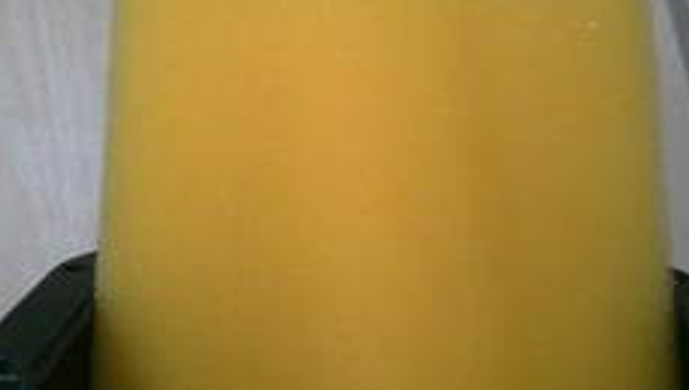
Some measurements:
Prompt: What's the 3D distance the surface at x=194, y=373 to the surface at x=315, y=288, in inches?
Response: 0.6 inches

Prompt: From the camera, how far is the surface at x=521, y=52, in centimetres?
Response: 7.1 centimetres

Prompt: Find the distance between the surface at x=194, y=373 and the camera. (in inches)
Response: 2.5 inches

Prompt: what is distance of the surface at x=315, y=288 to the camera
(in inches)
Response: 2.6 inches

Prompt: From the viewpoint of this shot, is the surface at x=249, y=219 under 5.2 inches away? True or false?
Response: true

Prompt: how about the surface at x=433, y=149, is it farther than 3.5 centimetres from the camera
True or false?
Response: true

